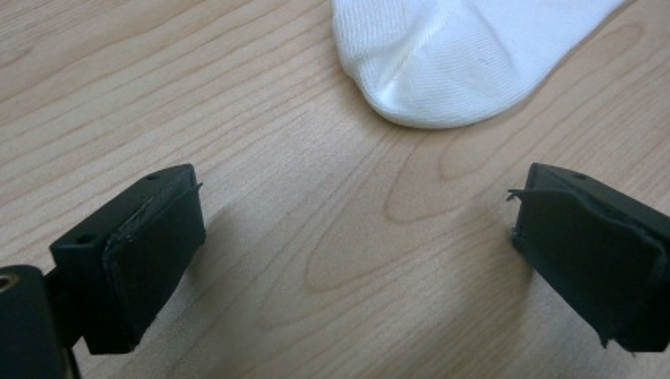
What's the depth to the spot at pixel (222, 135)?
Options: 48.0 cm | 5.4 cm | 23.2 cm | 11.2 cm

11.2 cm

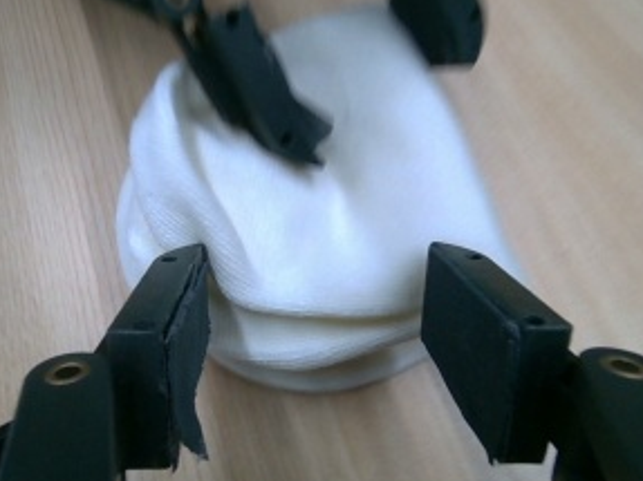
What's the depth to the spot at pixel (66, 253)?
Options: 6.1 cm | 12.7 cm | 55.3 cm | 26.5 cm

12.7 cm

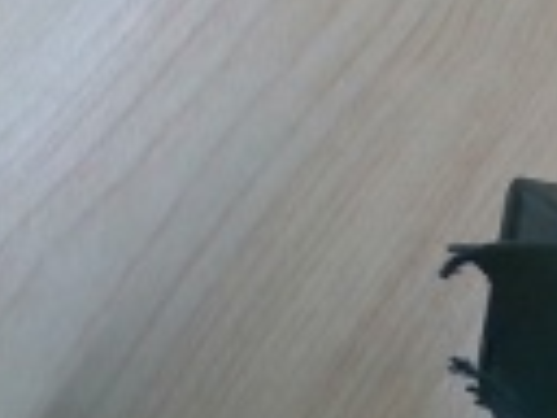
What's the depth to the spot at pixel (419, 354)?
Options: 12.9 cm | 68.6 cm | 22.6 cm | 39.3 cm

12.9 cm

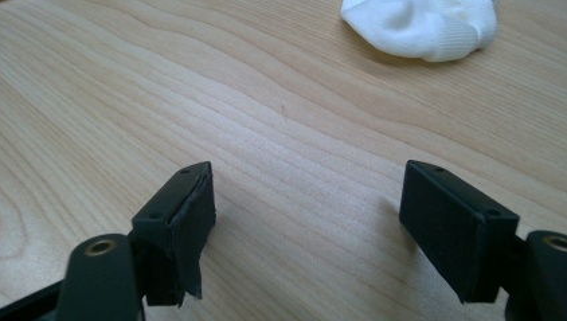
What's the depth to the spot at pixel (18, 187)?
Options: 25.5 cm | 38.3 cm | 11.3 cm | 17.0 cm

11.3 cm

